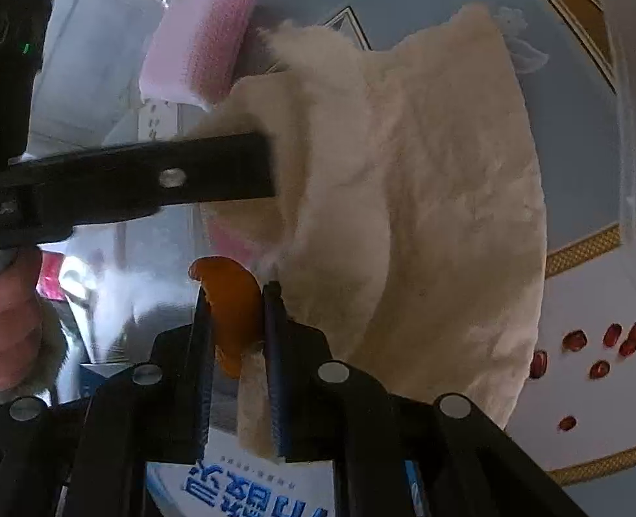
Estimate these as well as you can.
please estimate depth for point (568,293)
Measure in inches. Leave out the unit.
3.8
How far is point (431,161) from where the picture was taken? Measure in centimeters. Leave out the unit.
10.2
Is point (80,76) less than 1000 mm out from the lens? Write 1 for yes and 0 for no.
0
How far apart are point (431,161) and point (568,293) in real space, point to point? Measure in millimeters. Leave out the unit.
55
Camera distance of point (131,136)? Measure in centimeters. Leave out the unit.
29.3
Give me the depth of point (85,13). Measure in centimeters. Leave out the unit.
127.2
